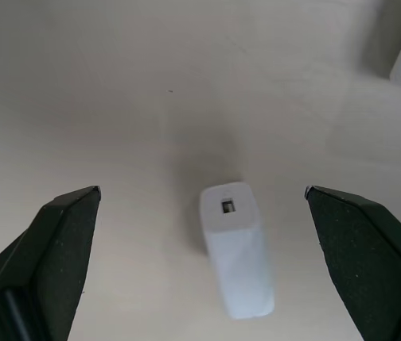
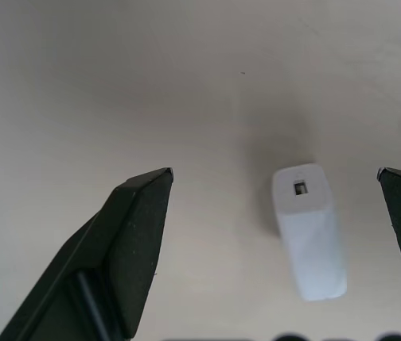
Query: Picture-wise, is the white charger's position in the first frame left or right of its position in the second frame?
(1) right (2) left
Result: (2) left
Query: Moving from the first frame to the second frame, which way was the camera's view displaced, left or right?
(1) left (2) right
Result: (1) left
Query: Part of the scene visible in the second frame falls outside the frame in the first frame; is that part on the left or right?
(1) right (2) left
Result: (2) left
